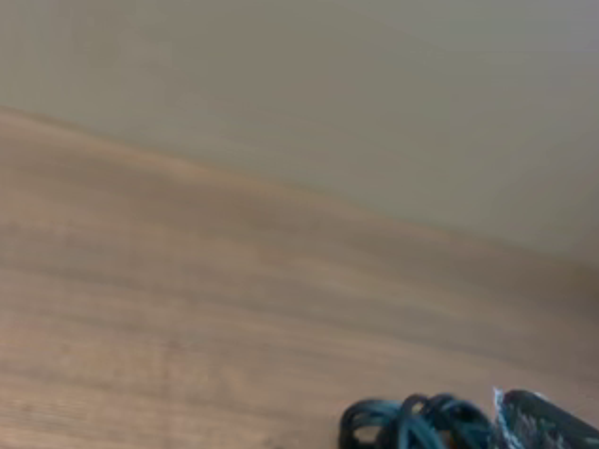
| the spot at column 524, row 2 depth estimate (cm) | 63.0 |
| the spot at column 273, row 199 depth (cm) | 63.5 |
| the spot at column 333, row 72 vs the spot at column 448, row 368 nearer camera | spot at column 448, row 368 |
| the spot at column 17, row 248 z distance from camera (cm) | 40.3 |
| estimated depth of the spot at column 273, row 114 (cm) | 63.5 |
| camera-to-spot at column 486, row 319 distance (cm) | 60.0 |
